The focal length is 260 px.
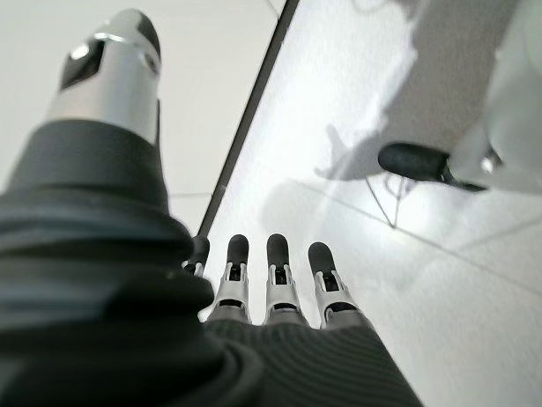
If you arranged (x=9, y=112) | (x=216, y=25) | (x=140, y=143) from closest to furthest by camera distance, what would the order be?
(x=140, y=143)
(x=9, y=112)
(x=216, y=25)

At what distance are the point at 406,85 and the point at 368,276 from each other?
1.332 ft

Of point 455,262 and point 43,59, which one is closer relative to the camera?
point 43,59

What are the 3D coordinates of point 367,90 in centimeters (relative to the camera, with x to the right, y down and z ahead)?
(20.1, -23.9, 58.3)

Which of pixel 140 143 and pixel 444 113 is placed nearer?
pixel 140 143

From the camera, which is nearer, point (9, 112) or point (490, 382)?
point (9, 112)

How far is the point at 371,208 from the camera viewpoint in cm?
59.4

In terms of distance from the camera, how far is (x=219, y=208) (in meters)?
0.729

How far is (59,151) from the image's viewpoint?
0.174ft

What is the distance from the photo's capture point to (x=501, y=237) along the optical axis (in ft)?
1.694

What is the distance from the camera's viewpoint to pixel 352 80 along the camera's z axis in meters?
0.590

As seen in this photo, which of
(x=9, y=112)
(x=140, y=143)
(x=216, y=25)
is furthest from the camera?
(x=216, y=25)

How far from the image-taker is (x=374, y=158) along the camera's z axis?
587mm

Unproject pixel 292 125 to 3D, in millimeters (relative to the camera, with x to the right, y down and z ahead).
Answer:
(49, -187, 642)

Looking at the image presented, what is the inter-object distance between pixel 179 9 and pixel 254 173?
391 millimetres

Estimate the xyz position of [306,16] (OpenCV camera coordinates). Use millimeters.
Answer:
(77, -420, 607)

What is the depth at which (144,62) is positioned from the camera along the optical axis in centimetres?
7.7

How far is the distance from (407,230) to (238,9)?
20.69 inches

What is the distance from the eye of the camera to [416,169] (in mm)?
523

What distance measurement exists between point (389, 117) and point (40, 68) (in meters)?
0.579

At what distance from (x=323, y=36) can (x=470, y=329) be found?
676 mm

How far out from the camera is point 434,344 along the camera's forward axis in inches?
22.45

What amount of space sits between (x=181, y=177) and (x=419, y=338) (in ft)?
1.970
